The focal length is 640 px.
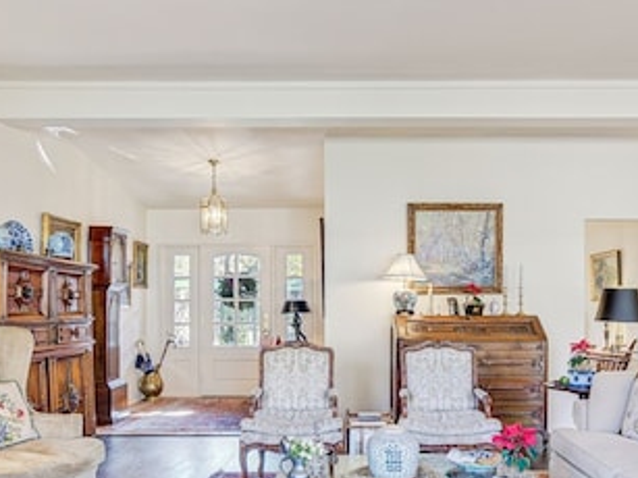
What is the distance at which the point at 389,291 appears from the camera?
5842 millimetres

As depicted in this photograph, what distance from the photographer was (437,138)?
19.4ft

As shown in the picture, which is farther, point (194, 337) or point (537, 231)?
point (194, 337)

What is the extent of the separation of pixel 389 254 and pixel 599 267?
3.16 meters

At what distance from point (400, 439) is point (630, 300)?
301cm

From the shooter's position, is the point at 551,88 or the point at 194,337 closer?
the point at 551,88

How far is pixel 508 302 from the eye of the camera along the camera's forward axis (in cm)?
580

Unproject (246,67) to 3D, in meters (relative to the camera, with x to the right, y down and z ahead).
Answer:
(-0.48, -1.14, 4.41)

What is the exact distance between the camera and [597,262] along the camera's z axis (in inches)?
297

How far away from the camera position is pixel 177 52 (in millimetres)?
4171

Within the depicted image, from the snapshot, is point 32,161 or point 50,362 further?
point 32,161

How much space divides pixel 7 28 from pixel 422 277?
355 cm

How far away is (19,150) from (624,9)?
4434 mm

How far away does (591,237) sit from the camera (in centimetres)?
748

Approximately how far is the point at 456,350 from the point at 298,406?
126cm

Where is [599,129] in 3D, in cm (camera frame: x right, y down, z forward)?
(244, -93, 554)

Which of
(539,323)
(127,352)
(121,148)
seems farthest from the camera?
(127,352)

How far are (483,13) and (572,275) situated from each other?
311cm

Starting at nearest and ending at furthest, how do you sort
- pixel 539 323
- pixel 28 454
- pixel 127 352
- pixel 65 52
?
pixel 28 454, pixel 65 52, pixel 539 323, pixel 127 352

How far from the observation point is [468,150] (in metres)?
5.95

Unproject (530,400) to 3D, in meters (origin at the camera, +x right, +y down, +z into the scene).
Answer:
(1.74, 1.33, 5.07)

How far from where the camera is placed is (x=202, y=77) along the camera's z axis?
4656 mm

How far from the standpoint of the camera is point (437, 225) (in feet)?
19.2
